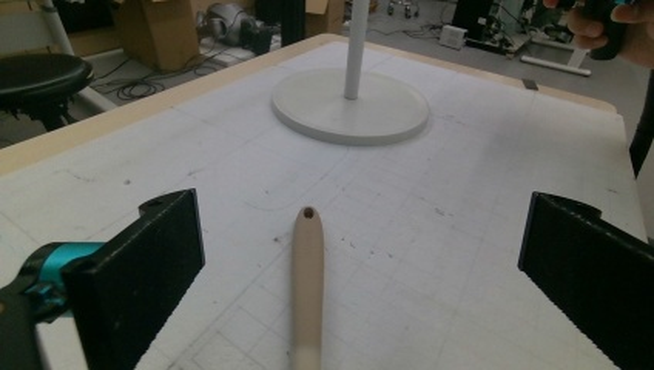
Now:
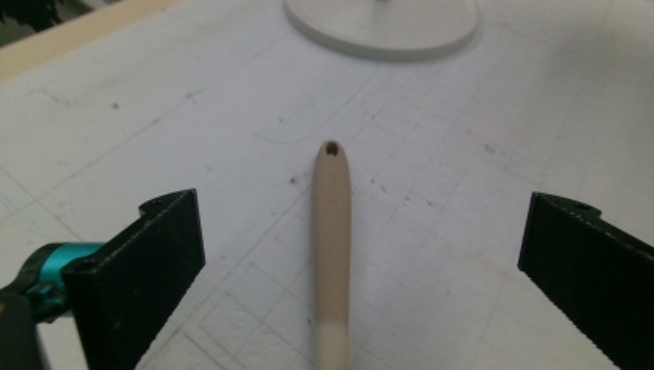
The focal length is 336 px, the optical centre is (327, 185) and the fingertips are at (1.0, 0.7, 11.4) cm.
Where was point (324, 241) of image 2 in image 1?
[301, 284]
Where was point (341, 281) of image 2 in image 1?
[315, 315]
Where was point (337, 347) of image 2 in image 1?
out of view
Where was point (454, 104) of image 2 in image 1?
[410, 177]
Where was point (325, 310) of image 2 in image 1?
[301, 338]
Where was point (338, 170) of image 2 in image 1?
[313, 229]
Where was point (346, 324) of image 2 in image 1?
[319, 352]
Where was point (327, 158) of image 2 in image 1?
[305, 220]
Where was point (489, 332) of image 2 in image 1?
[442, 359]
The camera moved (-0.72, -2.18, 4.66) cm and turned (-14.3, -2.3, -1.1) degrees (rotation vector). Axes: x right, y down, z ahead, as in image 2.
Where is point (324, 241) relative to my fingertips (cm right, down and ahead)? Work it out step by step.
Same point in image 1: (301, 284)
Lens distortion: small
With the camera's turn undone = (301, 284) rotated by (14.3, 2.3, 1.1) degrees = (314, 197)
Shift in y = 197 - 241 = -44 px
Pixels from centre = 197 - 185 = 12 px
Depth = (focal length * move down - pixels from centre * move ahead) / shift = (336 * (-2.18) - 12 * 4.66) / (-44) = (-732.48 - 55.92) / (-44) = -788.4 / (-44) = 17.9 cm
Right of the camera = (x - centre x) * depth / focal length = (324 - 327) * 17.9 / 336 = -0.2 cm
Down from the camera = (y - centre y) * depth / focal length = (241 - 185) * 17.9 / 336 = 3.0 cm
From the fingertips = (right, down, depth) - fingertips = (-0.2, 3.0, 17.9) - (1.0, 0.7, 11.4) = (-1.2, 2.3, 6.5) cm
Between the fingers? no
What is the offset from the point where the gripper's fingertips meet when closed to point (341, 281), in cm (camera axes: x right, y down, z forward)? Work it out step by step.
Same point in image 1: (315, 315)
Lens distortion: small
With the camera's turn undone = (315, 315) rotated by (14.3, 2.3, 1.1) degrees = (327, 225)
Shift in y = 225 - 281 = -56 px
Pixels from centre = 225 - 185 = 40 px
Depth = (focal length * move down - pixels from centre * move ahead) / shift = (336 * (-2.18) - 40 * 4.66) / (-56) = (-732.48 - 186.4) / (-56) = -918.88 / (-56) = 16.4 cm
Right of the camera = (x - centre x) * depth / focal length = (341 - 327) * 16.4 / 336 = 0.7 cm
Down from the camera = (y - centre y) * depth / focal length = (281 - 185) * 16.4 / 336 = 4.7 cm
From the fingertips = (right, down, depth) - fingertips = (0.7, 4.7, 16.4) - (1.0, 0.7, 11.4) = (-0.3, 4.0, 5.0) cm
Between the fingers? no
